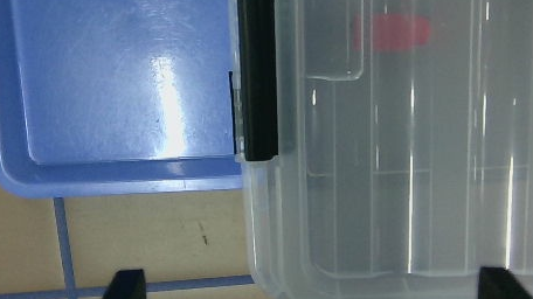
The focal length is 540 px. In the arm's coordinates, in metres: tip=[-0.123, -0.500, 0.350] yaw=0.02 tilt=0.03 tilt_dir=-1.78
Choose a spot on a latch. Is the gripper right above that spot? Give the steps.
Latch: at (253, 7)
Spot straight below the gripper: (294, 132)
Error right in the picture ≈ -0.025 m
Error up in the picture ≈ 0.079 m
Picture right, in the arm's axes = (cos(yaw), sin(yaw)) = (cos(0.02), sin(0.02)) = (1.000, 0.020)
Picture up, in the arm's axes = (-sin(yaw), cos(yaw)) = (-0.020, 1.000)
Move = error right × picture right + error up × picture up = -0.025 × (1.000, 0.020) + 0.079 × (-0.020, 1.000) = (-0.027, 0.079) m
Goal = tip + move = (-0.123, -0.500) + (-0.027, 0.079) = (-0.150, -0.421) m
Distance to move = √((-0.027)² + 0.079²) = 0.083 m
Lined up (within 0.02 m)? 0.083 ≥ 0.02, so no
